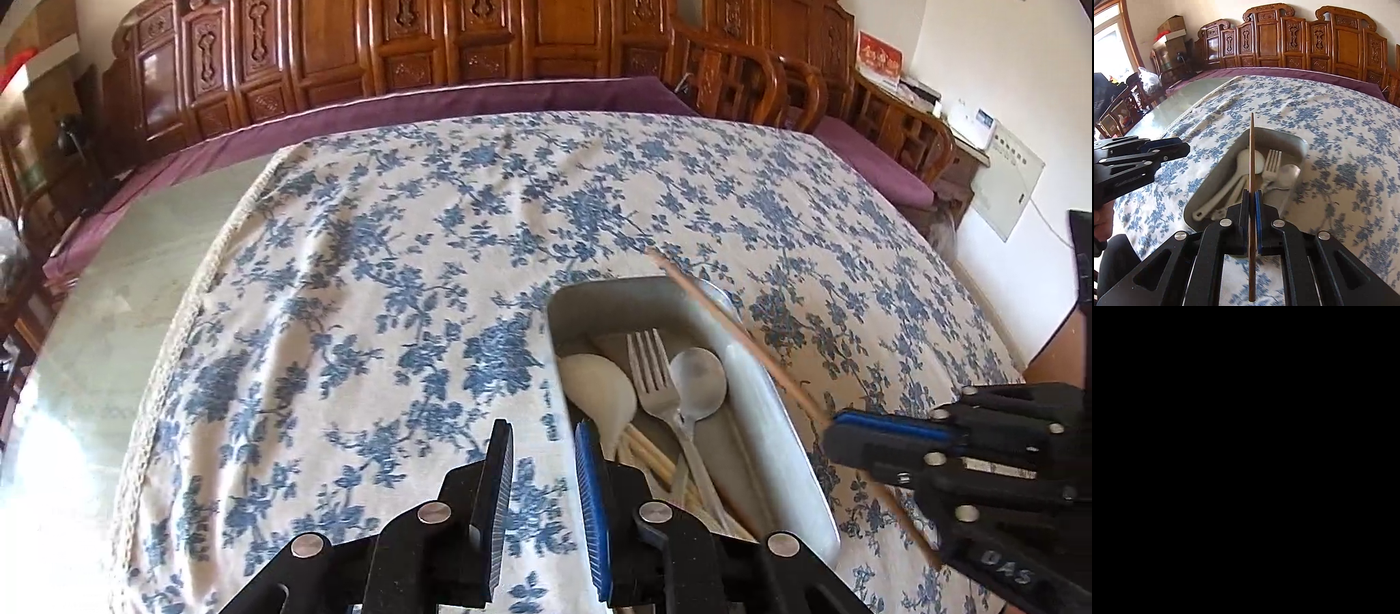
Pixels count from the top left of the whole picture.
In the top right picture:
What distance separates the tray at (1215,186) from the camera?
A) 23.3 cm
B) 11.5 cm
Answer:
A) 23.3 cm
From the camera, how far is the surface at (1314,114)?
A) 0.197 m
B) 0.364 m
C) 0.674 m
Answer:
B) 0.364 m
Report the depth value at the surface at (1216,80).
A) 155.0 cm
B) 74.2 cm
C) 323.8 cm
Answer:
B) 74.2 cm
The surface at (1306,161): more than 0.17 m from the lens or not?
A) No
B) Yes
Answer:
B) Yes
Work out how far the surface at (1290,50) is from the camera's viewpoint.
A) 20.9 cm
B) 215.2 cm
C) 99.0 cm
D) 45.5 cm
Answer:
C) 99.0 cm
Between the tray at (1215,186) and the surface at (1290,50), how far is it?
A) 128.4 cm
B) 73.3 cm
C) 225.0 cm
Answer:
A) 128.4 cm
